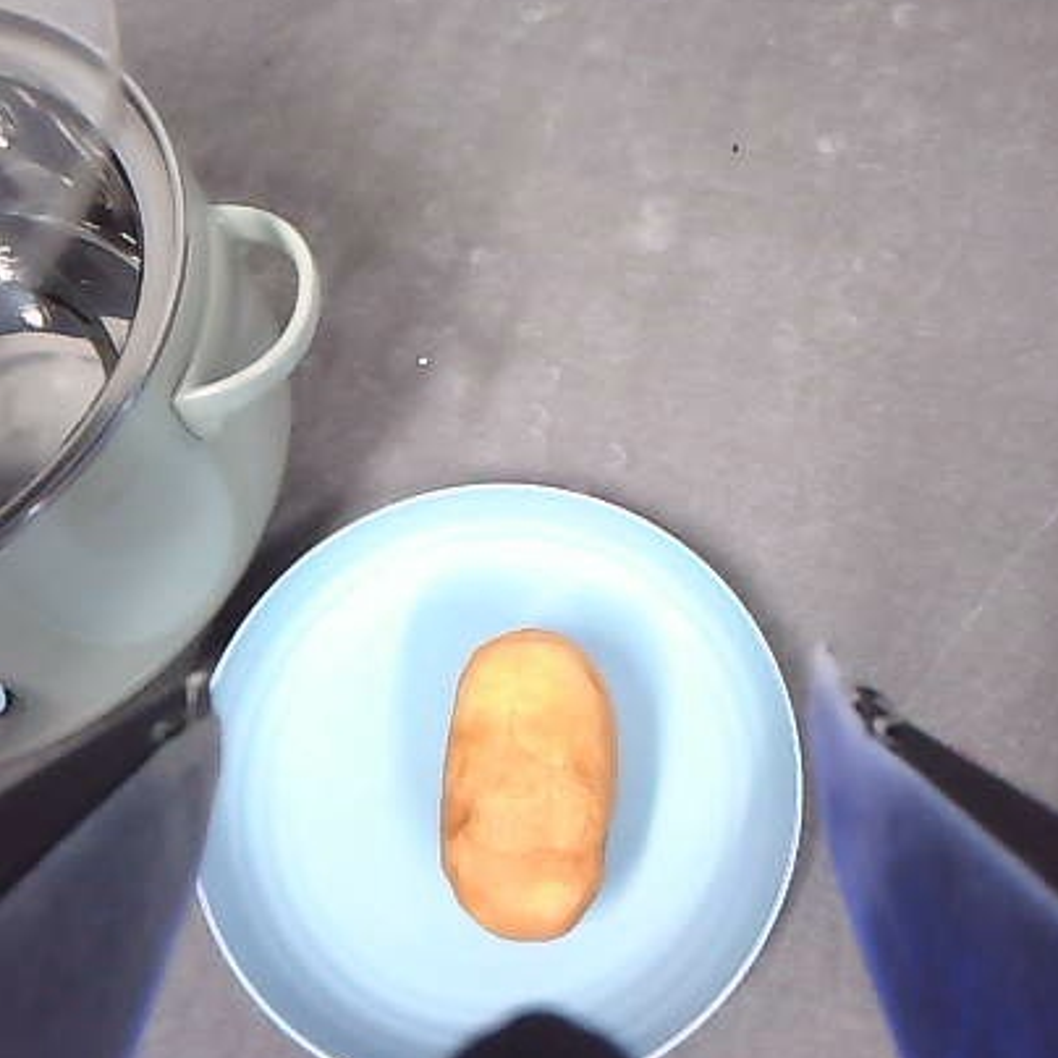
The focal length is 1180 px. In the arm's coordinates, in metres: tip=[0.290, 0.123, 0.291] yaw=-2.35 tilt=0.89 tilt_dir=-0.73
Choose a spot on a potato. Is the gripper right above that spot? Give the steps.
Potato: pixel (532, 734)
Spot straight below the gripper: (561, 997)
Error right in the image ≈ -0.007 m
Error up in the image ≈ 0.064 m
Image right, in the arm's axes = (cos(yaw), sin(yaw)) = (cos(-2.35), sin(-2.35)) = (-0.703, -0.711)
Image up, in the arm's axes = (-sin(yaw), cos(yaw)) = (0.711, -0.703)
Move = error right × image right + error up × image up = -0.007 × (-0.703, -0.711) + 0.064 × (0.711, -0.703) = (0.050, -0.040) m
New position = tip + move = (0.290, 0.123) + (0.050, -0.040) = (0.340, 0.083) m
Length of the move = √(0.050² + (-0.040)²) = 0.064 m
Lined up (within 0.02 m)? 0.064 ≥ 0.02, so no
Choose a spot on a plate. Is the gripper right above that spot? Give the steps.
Plate: pixel (339, 923)
Spot straight below the gripper: (561, 997)
Error right in the image ≈ -0.071 m
Error up in the image ≈ 0.021 m
Image right, in the arm's axes = (cos(yaw), sin(yaw)) = (cos(-2.35), sin(-2.35)) = (-0.703, -0.711)
Image up, in the arm's axes = (-sin(yaw), cos(yaw)) = (0.711, -0.703)
Move = error right × image right + error up × image up = -0.071 × (-0.703, -0.711) + 0.021 × (0.711, -0.703) = (0.065, 0.036) m
New position = tip + move = (0.290, 0.123) + (0.065, 0.036) = (0.355, 0.159) m
Length of the move = √(0.065² + 0.036²) = 0.074 m
Lined up (within 0.02 m)? 0.074 ≥ 0.02, so no
